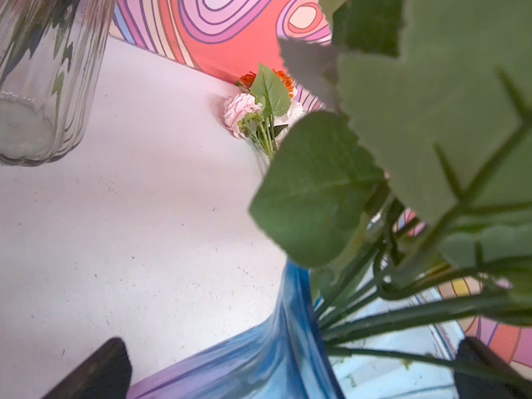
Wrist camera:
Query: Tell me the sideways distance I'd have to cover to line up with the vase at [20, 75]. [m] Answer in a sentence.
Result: Laterally, the vase at [20, 75] lies away from the gripper tips by 0.200 m left.
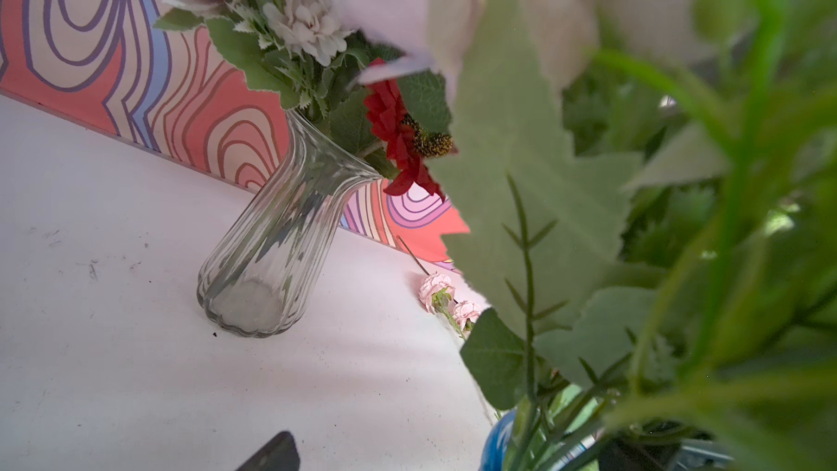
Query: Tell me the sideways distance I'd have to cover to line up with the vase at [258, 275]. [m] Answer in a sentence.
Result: Laterally, the vase at [258, 275] lies away from the gripper tips by 0.176 m left.
